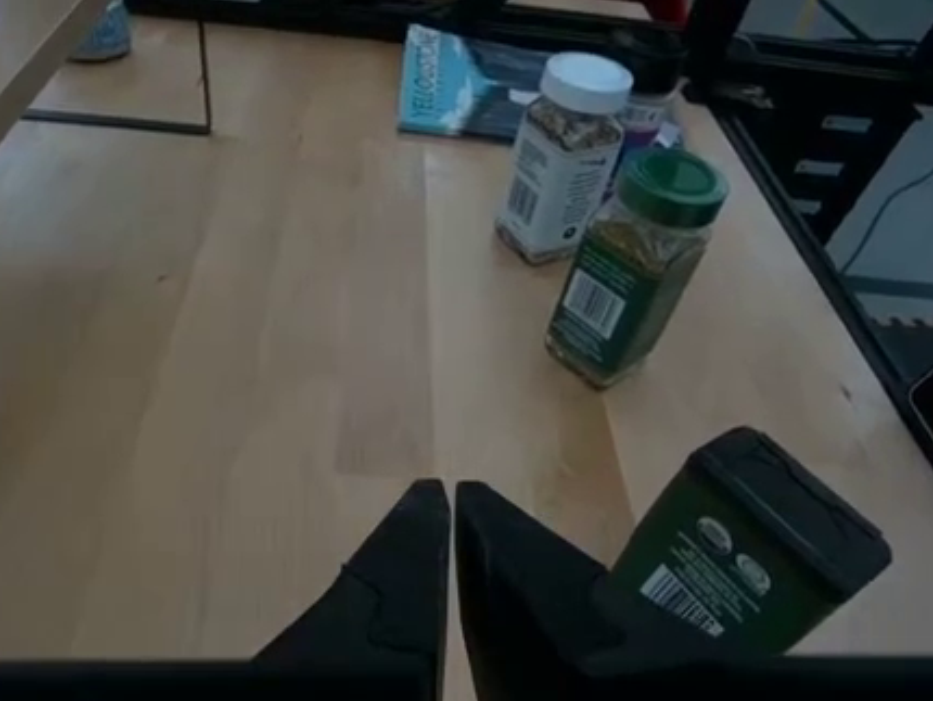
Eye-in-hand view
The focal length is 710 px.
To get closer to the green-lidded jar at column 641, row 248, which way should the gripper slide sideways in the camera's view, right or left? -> Right.
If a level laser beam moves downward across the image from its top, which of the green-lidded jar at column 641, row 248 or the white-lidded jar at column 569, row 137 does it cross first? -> The white-lidded jar.
